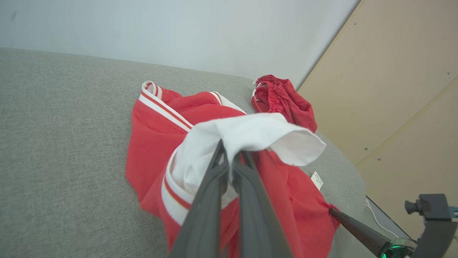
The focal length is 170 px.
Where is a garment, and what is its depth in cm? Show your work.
Location: (276, 98)
Opposite edges: (254, 89), (313, 110)
Span in the image = √((313 − 254)² + (110 − 89)²) = 63 px
Actual span ≈ 13.4 cm
Depth = focal length × actual span ÷ span in the image = 170 × 13.4 ÷ 63 = 36.2 cm
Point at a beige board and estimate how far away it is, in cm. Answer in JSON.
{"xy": [377, 77], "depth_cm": 87.1}
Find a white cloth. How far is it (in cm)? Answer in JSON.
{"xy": [256, 132], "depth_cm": 8.8}
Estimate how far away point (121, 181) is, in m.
0.15
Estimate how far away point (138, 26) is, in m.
0.41
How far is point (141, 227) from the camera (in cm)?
13.6
